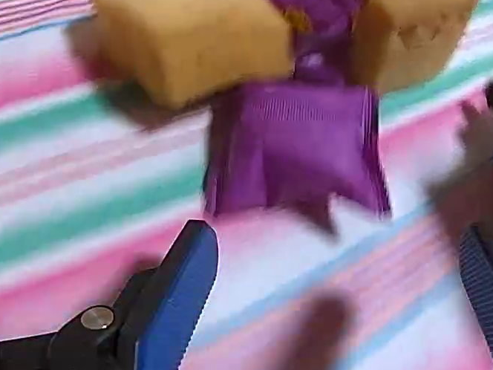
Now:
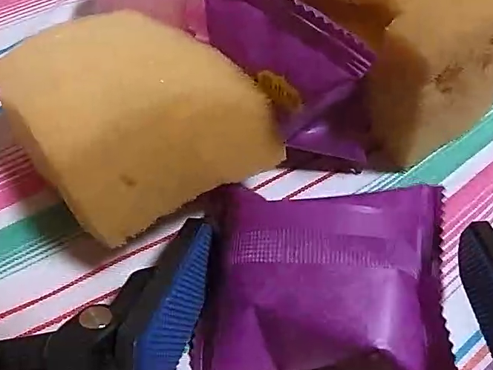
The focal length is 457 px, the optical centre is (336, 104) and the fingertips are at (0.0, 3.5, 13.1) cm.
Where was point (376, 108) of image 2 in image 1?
[356, 55]
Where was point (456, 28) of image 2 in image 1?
[417, 2]
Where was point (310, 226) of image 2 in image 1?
[304, 100]
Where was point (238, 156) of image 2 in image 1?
[267, 58]
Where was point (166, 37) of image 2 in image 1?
out of view
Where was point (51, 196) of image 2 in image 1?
[121, 80]
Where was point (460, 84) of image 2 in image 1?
[415, 40]
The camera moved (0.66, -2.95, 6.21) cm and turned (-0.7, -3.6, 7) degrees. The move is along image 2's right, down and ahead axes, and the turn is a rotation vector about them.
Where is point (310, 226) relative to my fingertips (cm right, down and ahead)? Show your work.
In image 1: (304, 100)
Lens distortion: small
With the camera's turn undone = (304, 100) rotated by (0.7, 3.6, -7) degrees = (332, 97)
Parallax in y = 97 - 226 = -129 px
Pixels from centre = 97 - 104 = -7 px
Depth = (focal length * move down - pixels from centre * move ahead) / parallax = (457 * (-2.95) - (-7) * 6.21) / (-129) = (-1348.15 - (-43.47)) / (-129) = -1304.68 / (-129) = 10.1 cm
Right of the camera = (x - centre x) * depth / focal length = (310 - 336) * 10.1 / 457 = -0.6 cm
Down from the camera = (y - centre y) * depth / focal length = (226 - 104) * 10.1 / 457 = 2.7 cm
Offset = (right, down, depth) - fingertips = (-0.6, 2.7, 10.1) - (0.0, 3.5, 13.1) = (-0.6, -0.8, -3.0) cm
Between the fingers? maybe
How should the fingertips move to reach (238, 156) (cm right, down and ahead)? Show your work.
In image 1: (267, 58)
Lens distortion: small
With the camera's turn undone = (267, 58) rotated by (0.7, 3.6, -7) degrees = (291, 60)
Parallax in y = 60 - 156 = -96 px
Pixels from centre = 60 - 104 = -44 px
Depth = (focal length * move down - pixels from centre * move ahead) / parallax = (457 * (-2.95) - (-44) * 6.21) / (-96) = (-1348.15 - (-273.24)) / (-96) = -1074.91 / (-96) = 11.2 cm
Right of the camera = (x - centre x) * depth / focal length = (238 - 336) * 11.2 / 457 = -2.4 cm
Down from the camera = (y - centre y) * depth / focal length = (156 - 104) * 11.2 / 457 = 1.3 cm
Offset = (right, down, depth) - fingertips = (-2.4, 1.3, 11.2) - (0.0, 3.5, 13.1) = (-2.4, -2.2, -1.9) cm
Between the fingers? no
